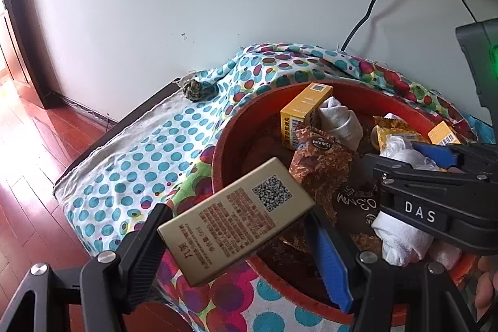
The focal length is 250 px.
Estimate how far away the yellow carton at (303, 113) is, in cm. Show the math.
Actual size ≈ 4.0 cm
Endpoints: (290, 101), (316, 124)
Apparent size = √((316 - 290)² + (124 - 101)²) = 35 px
Depth = focal length × actual size / apparent size = 250 × 4.0 / 35 = 28.6 cm
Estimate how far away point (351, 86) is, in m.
0.339
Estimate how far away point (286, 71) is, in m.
0.384
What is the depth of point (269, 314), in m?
0.160
